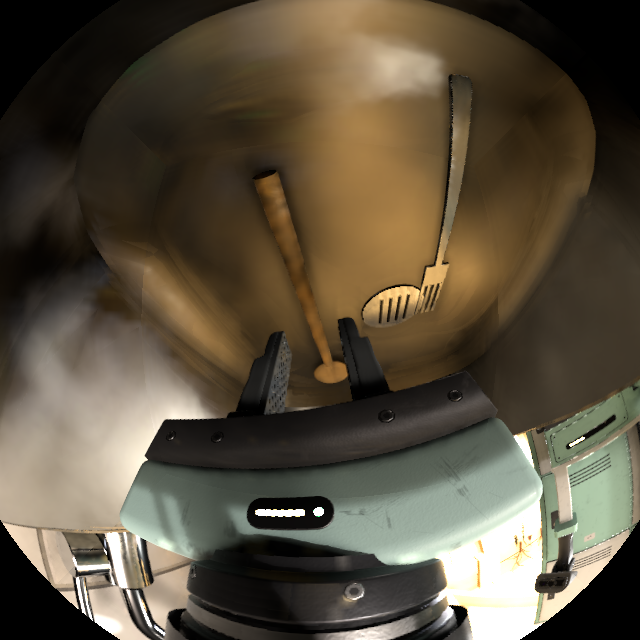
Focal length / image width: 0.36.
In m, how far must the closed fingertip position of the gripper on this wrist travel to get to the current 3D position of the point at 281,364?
0.036

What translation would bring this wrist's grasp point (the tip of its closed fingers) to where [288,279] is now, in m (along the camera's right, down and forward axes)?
(-0.017, -0.039, 0.000)

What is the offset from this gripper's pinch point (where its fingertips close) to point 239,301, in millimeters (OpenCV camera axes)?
(-56, -26, 11)

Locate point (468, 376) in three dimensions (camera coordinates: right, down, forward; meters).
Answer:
(0.046, 0.017, 0.058)

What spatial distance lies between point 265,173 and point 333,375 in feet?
0.773

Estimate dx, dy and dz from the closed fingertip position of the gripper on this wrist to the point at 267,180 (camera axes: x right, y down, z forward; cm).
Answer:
(-1.9, -7.3, -6.7)

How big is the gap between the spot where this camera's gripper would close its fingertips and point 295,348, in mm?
83

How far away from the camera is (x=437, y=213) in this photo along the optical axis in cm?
11.9

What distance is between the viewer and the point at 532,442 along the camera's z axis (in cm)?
33.7

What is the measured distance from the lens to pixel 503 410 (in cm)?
24.2

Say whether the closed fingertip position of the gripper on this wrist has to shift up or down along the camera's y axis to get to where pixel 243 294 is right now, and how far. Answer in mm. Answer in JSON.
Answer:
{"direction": "up", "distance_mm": 30}

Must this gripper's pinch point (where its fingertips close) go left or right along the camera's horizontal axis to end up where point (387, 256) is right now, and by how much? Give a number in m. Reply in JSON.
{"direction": "right", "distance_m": 0.050}

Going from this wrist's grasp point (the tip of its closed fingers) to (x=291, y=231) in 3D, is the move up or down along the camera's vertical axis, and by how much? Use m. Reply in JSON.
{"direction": "up", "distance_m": 0.058}

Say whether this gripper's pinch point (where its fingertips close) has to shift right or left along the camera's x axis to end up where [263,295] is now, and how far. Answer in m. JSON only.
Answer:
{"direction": "left", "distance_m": 0.037}

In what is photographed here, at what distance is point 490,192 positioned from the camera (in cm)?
10.3

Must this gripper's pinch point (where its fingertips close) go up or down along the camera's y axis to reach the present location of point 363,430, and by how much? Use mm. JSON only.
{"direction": "down", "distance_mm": 17}

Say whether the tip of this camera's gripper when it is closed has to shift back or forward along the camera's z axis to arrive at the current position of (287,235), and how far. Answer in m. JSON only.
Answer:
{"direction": "back", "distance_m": 0.040}

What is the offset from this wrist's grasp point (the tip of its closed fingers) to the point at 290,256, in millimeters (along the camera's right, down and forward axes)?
(-12, -47, -29)
